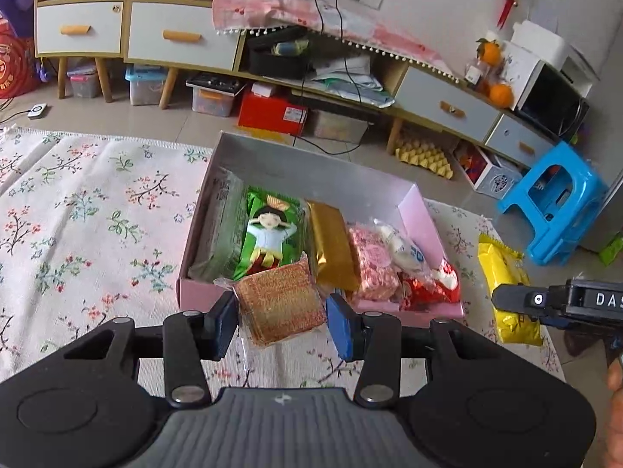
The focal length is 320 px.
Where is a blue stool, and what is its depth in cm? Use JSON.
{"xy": [555, 227], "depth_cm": 92.7}
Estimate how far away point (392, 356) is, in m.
0.074
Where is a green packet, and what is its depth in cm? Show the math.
Position in the image: (273, 238)
Opposite edges: (245, 233), (302, 243)
Apparent span = sqrt((302 - 245)^2 + (243 - 233)^2) = 58 px
Actual span ≈ 4.7 cm
Distance = focal length * actual span / apparent span = 320 * 4.7 / 58 = 25.9 cm
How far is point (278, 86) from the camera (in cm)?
100.2
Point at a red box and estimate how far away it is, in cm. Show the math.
Position in the image: (261, 112)
Opposite edges: (241, 105), (303, 124)
Apparent span = sqrt((303 - 241)^2 + (124 - 105)^2) = 65 px
Actual span ≈ 22.2 cm
Distance = focal length * actual span / apparent span = 320 * 22.2 / 65 = 109.3 cm
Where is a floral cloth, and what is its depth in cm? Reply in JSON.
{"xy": [63, 233], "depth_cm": 24.5}
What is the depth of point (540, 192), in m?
1.204
